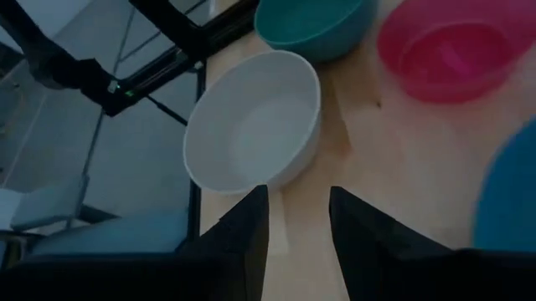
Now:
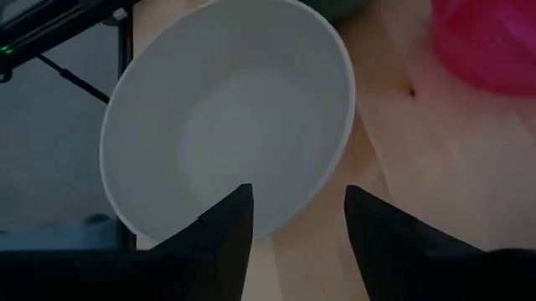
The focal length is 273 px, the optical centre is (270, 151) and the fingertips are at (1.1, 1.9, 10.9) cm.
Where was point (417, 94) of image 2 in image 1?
[382, 106]
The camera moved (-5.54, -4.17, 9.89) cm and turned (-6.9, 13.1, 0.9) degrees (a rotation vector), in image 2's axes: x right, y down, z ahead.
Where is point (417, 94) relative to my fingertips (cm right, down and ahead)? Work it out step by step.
Match in image 1: (382, 106)
Lens distortion: small
Corrected for the turn = (382, 106) rotated by (6.9, -13.1, -0.9) degrees = (315, 74)
Disparity in x = 315 - 417 = -102 px
Pixels from centre = 315 - 270 = 45 px
Depth = (focal length * move right - pixels from centre * move ahead) / disparity = (273 * (-5.54) - 45 * 9.89) / (-102) = (-1512.42 - 445.05) / (-102) = -1957.47 / (-102) = 19.2 cm
Right of the camera ≈ 10.5 cm
Down from the camera ≈ -4.1 cm
Offset = (right, down, depth) - fingertips = (10.5, -4.1, 19.2) - (1.1, 1.9, 10.9) = (9.4, -6.0, 8.3) cm
Between the fingers? no
